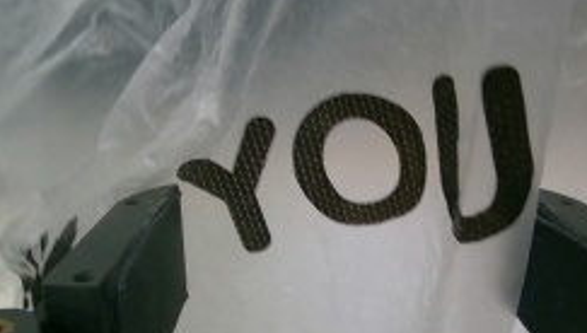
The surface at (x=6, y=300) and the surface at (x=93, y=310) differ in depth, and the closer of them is the surface at (x=93, y=310).
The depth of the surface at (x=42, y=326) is 70 millimetres.
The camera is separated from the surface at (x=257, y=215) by 119 millimetres.
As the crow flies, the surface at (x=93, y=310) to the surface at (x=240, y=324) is 56 millimetres.
